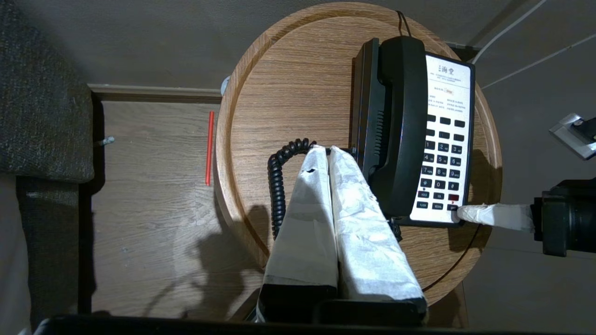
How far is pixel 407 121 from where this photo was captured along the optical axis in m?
0.31

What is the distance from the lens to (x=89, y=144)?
705 mm

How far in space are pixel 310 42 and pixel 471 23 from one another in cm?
42.4

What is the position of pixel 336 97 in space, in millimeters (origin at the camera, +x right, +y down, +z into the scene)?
(50, -97, 391)

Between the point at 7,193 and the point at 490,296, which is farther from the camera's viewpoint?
the point at 490,296

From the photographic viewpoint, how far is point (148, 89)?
2.792 ft

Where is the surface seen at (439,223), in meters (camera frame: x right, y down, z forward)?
(0.174, 0.064, 0.370)

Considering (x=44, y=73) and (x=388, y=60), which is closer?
(x=388, y=60)

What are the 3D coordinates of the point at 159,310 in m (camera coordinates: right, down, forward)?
(-0.387, 0.387, 0.835)

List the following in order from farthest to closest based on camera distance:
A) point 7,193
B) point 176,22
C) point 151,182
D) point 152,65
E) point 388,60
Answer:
point 151,182
point 152,65
point 176,22
point 7,193
point 388,60

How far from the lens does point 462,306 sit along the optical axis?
1058mm

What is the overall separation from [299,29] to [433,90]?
0.19 m

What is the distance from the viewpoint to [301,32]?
1.282ft

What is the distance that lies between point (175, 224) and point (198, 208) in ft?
0.25

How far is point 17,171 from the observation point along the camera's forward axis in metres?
0.44

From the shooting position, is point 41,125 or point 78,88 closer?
point 41,125

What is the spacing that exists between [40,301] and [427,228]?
646mm

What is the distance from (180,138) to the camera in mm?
918

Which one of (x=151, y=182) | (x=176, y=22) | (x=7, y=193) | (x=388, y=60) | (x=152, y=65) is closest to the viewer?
(x=388, y=60)

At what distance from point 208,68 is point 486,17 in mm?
630

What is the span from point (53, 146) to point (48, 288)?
25.9 cm

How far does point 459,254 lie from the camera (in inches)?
16.06

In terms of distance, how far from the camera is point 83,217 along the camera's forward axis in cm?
80.8
